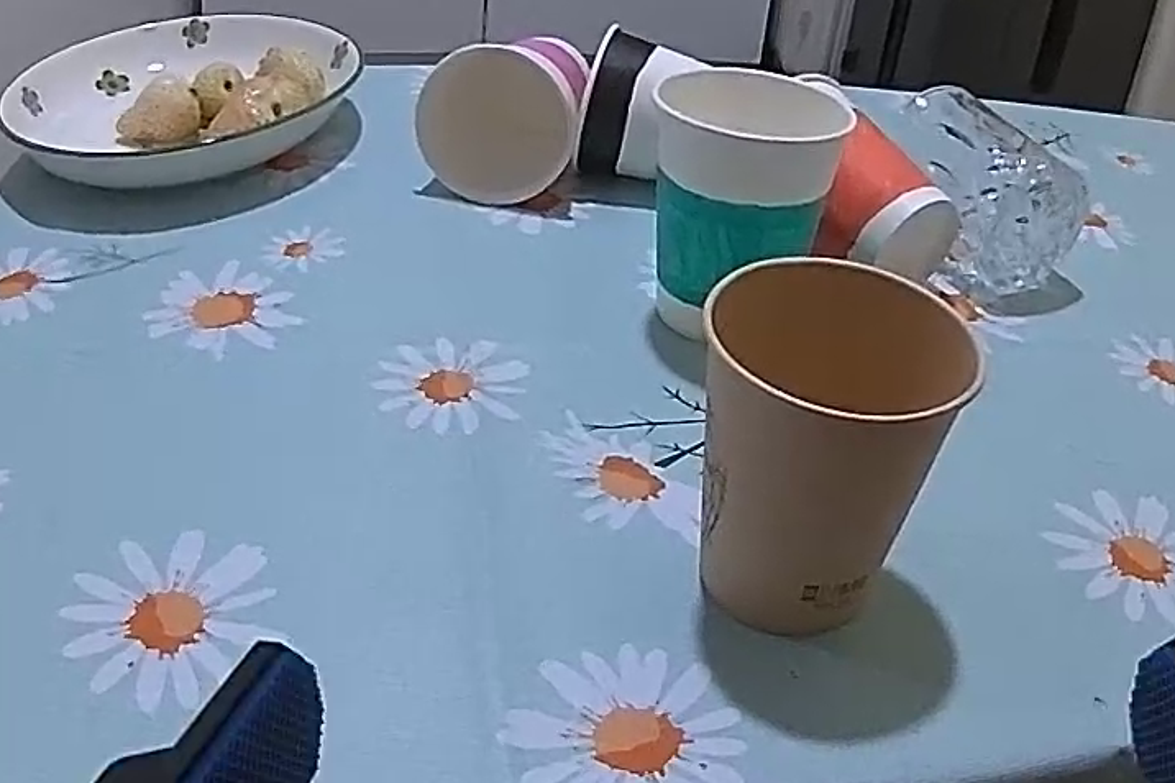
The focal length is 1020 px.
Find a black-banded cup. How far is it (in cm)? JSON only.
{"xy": [622, 104], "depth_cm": 46.4}
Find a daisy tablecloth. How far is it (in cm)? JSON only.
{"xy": [335, 489], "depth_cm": 30.1}
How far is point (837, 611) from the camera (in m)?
0.280
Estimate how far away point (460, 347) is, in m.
0.370
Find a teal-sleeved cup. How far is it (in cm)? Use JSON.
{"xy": [749, 219], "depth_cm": 36.0}
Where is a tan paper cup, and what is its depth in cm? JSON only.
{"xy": [831, 465], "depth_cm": 23.8}
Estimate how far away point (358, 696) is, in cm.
24.2
